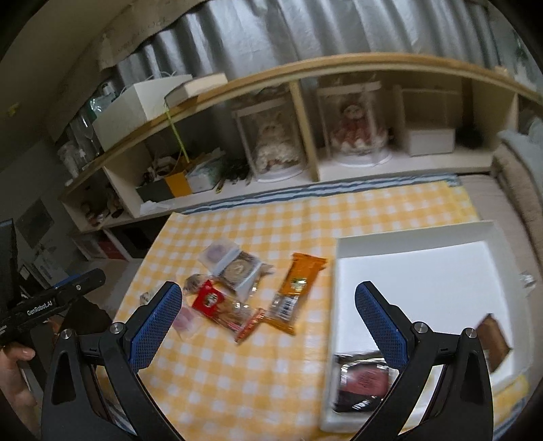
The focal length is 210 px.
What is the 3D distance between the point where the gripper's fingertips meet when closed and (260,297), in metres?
0.203

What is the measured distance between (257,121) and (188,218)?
1.017ft

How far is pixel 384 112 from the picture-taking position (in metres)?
0.474

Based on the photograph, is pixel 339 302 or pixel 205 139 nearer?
pixel 339 302

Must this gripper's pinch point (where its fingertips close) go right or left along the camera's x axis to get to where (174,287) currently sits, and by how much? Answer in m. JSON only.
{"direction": "left", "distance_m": 0.048}

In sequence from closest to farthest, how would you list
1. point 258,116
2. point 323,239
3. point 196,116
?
point 323,239 < point 258,116 < point 196,116

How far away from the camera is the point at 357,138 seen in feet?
1.516

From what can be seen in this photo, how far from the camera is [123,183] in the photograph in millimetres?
636

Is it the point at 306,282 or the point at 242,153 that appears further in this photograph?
the point at 242,153

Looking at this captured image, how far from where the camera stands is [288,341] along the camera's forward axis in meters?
0.252

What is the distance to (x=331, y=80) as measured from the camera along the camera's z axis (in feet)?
1.273

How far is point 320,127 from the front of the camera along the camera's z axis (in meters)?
0.544

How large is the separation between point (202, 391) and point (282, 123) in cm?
57.8

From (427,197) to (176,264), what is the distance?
54.0 centimetres

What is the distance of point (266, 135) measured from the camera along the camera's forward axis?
513 mm

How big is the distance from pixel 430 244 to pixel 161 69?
3.234 feet

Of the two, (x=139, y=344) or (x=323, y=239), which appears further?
(x=323, y=239)

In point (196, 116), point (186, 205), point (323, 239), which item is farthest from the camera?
point (196, 116)

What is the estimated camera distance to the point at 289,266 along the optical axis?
342mm

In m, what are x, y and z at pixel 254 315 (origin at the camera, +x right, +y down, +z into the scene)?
(-0.019, 0.131, 0.276)

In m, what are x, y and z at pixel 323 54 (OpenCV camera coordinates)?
(0.179, -0.534, 0.489)

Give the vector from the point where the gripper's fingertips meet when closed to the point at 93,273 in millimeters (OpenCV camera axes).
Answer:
(-182, 16, 30)

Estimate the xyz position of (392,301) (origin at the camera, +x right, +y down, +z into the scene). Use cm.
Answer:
(17.5, 10.9, 24.3)

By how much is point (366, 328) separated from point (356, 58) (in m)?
0.457

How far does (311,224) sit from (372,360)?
0.263m

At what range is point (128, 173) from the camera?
2.155ft

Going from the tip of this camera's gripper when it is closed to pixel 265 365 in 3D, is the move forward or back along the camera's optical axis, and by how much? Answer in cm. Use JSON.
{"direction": "forward", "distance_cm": 10.5}
